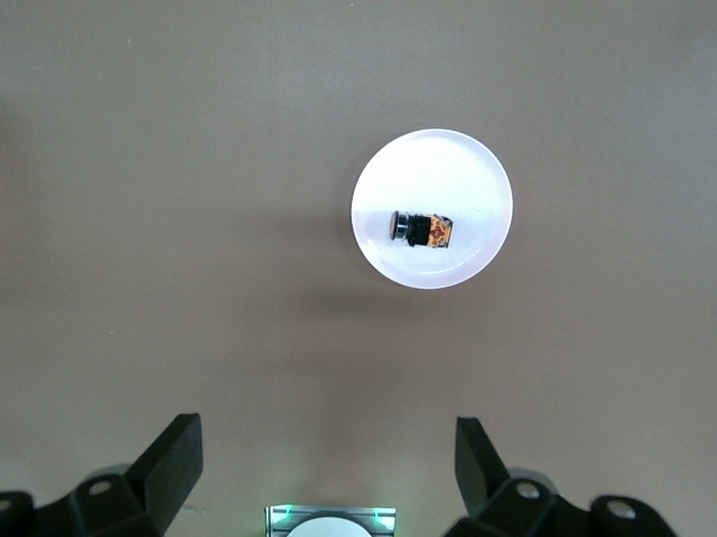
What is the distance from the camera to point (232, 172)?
50.2cm

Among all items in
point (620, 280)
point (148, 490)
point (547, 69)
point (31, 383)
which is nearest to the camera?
point (148, 490)

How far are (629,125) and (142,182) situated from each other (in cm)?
56.4

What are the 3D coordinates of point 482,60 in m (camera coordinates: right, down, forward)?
(0.132, -0.228, 0.469)

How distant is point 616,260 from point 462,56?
30.8 centimetres

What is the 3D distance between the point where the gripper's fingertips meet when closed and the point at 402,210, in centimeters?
37.8

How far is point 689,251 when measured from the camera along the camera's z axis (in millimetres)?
529

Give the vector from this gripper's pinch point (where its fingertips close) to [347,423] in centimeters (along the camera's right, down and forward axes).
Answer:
(-0.8, 15.2, 43.4)

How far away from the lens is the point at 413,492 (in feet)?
2.074

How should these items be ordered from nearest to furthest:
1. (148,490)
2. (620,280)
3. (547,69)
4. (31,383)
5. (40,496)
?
(148,490)
(547,69)
(620,280)
(31,383)
(40,496)

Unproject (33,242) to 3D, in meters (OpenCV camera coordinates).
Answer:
(-0.402, -0.035, 0.525)

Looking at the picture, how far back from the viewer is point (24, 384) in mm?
580

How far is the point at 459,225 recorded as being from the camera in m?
0.519

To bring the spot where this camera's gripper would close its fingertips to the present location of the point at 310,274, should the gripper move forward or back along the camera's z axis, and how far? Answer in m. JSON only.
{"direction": "forward", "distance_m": 0.374}

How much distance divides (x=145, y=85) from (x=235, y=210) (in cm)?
16.6

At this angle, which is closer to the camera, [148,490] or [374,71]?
[148,490]

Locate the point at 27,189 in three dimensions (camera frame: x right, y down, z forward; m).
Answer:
(-0.395, -0.096, 0.507)

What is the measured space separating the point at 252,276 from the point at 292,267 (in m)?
0.052

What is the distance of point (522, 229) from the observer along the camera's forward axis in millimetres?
522

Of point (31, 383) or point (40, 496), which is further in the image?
point (40, 496)

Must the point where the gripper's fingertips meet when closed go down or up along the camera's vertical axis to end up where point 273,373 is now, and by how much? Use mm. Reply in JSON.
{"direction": "down", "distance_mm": 77}

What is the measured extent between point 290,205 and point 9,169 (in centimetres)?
32.9

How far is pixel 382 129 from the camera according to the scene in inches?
19.26

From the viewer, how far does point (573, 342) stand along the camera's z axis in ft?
1.851

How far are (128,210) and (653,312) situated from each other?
0.667 m

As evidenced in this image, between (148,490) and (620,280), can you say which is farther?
(620,280)

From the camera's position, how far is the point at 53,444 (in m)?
0.608
